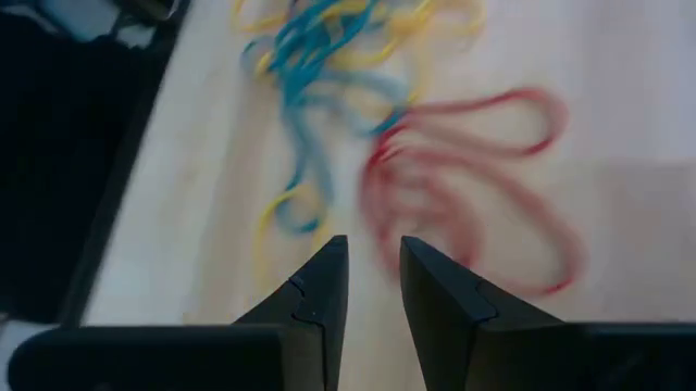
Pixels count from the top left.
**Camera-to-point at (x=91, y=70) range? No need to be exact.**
approximately 27 centimetres

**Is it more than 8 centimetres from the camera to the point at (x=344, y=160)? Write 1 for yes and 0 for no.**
1

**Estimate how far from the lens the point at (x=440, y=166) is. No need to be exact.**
approximately 15 centimetres

